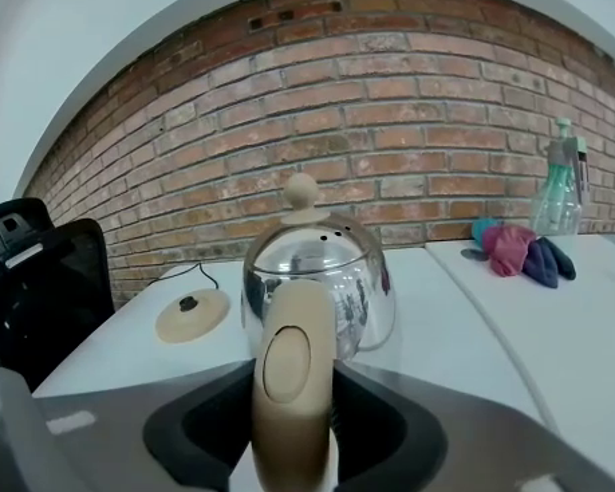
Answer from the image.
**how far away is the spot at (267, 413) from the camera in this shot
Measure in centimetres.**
about 7.6 cm

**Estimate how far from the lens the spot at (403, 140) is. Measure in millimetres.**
about 434 mm

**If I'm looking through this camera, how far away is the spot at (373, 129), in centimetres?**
about 43.5 cm

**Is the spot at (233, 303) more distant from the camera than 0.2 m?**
yes

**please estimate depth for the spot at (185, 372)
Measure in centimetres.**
about 24.7 cm

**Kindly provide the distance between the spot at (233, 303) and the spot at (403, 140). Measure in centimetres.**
about 53.5 cm

